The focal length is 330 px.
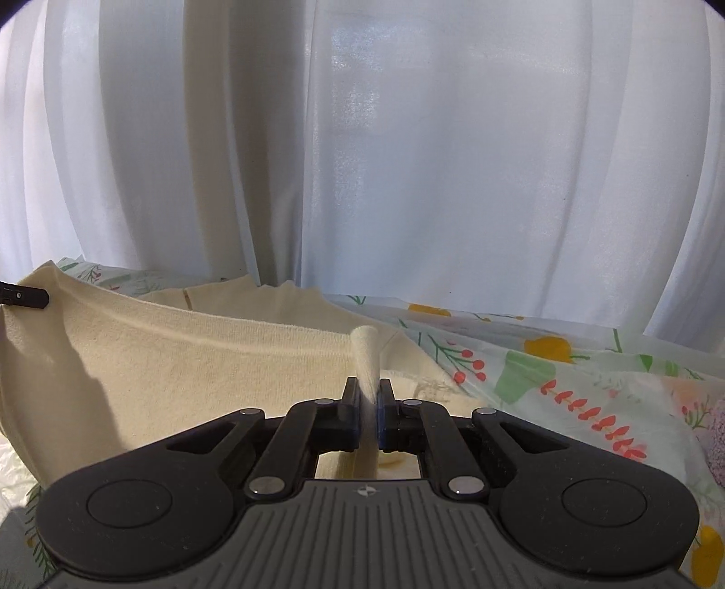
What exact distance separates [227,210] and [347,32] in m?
0.27

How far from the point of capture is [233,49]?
28.4cm

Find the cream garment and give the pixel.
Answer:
(204, 372)

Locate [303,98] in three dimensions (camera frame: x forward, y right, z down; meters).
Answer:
(0.330, -0.072, -0.238)

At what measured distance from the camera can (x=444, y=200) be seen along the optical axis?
1.204ft

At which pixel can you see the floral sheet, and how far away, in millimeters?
(567, 376), 294 millimeters

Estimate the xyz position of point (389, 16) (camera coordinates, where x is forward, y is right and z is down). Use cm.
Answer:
(25.0, 2.4, -29.7)

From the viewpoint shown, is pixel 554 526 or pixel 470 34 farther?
pixel 470 34

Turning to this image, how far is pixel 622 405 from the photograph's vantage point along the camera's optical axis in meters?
0.24

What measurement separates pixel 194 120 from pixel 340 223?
23.1 centimetres

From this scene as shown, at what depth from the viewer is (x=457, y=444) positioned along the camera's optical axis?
72mm

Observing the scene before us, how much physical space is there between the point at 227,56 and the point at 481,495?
439mm

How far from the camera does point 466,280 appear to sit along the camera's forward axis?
42.3 centimetres

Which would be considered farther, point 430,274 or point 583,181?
point 430,274

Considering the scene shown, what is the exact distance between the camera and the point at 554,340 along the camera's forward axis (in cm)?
37.0

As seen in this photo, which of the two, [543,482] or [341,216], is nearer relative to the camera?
[543,482]

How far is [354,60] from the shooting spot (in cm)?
28.8

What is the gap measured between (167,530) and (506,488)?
6.0 centimetres

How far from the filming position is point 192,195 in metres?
0.40
